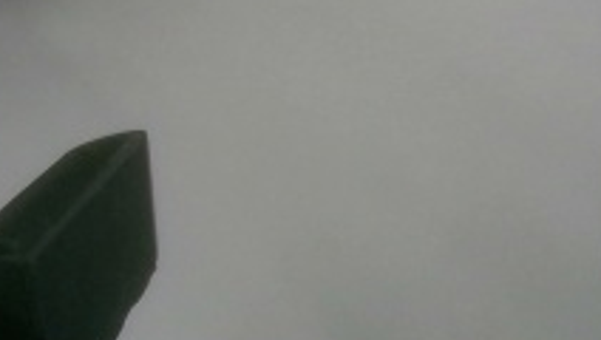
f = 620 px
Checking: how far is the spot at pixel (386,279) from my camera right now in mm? 215 mm
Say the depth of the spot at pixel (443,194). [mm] 238 mm
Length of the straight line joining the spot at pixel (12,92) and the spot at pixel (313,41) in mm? 141 mm
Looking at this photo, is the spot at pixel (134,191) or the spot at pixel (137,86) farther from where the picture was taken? the spot at pixel (137,86)
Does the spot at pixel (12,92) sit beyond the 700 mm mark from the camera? no
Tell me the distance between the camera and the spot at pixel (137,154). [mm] 93 mm
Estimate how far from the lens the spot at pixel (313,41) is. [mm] 302 mm
